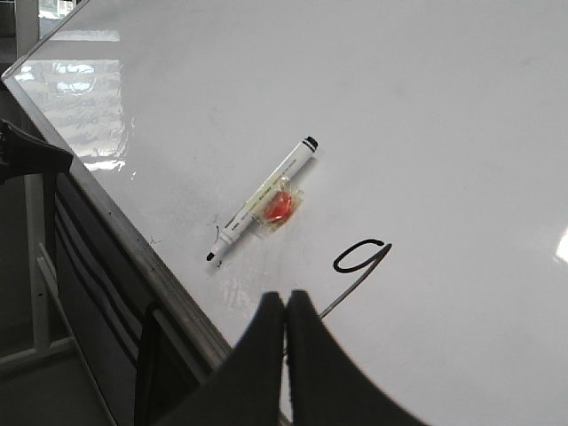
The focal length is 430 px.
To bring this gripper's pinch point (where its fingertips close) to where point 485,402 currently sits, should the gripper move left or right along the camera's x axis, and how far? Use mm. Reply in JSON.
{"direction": "right", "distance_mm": 111}

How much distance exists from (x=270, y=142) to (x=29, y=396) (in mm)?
1161

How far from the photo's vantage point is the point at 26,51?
32.69 inches

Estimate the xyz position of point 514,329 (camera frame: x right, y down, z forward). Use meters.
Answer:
(0.134, 0.074, 0.259)

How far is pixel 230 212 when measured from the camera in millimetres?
407

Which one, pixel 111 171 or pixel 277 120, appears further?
pixel 111 171

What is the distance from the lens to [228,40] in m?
0.553

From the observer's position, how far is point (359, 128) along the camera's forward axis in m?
0.388

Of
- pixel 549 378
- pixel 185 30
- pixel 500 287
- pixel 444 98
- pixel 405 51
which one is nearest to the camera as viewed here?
pixel 549 378

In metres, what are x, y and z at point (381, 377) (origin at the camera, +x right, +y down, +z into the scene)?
(0.059, 0.110, 0.278)

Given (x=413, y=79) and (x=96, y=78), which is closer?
(x=413, y=79)

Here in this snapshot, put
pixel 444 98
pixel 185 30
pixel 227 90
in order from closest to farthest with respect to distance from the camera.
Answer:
pixel 444 98
pixel 227 90
pixel 185 30

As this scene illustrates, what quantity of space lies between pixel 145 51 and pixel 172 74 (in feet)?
0.325

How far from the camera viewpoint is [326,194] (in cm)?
36.8

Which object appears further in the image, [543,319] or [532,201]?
[532,201]

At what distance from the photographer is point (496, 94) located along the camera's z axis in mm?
344

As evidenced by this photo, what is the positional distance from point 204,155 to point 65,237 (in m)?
0.416

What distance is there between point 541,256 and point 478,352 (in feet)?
0.240

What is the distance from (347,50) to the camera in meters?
0.446

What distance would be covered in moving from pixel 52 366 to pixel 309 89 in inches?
46.93

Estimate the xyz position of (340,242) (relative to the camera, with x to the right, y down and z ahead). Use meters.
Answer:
(0.041, 0.030, 0.339)

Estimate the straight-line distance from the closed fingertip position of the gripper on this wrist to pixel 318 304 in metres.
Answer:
0.209

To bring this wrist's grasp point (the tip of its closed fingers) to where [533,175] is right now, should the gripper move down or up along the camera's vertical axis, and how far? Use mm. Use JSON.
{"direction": "up", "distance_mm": 51}

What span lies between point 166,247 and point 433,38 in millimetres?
316

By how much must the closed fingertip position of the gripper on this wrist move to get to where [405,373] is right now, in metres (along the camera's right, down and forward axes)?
(0.073, 0.074, 0.156)

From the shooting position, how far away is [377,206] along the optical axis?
13.43 inches

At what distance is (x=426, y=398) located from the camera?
0.261 metres
